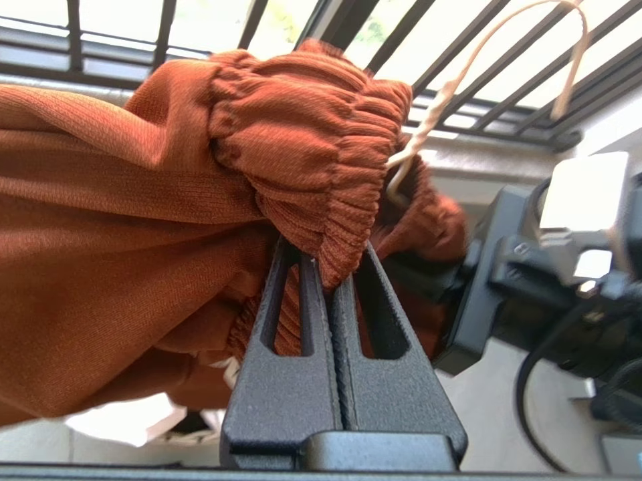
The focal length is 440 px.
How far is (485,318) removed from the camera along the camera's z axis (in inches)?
8.91

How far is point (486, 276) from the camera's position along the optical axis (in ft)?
0.77

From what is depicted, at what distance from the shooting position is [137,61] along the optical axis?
30.12 inches

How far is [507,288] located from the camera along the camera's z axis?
0.746ft

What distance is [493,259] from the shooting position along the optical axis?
0.773ft

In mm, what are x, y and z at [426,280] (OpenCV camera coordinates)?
(57, 22, 243)

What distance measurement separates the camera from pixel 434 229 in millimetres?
222

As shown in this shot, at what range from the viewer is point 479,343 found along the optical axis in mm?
222

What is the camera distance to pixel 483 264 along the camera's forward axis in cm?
23.7

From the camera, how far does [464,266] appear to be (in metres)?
0.24
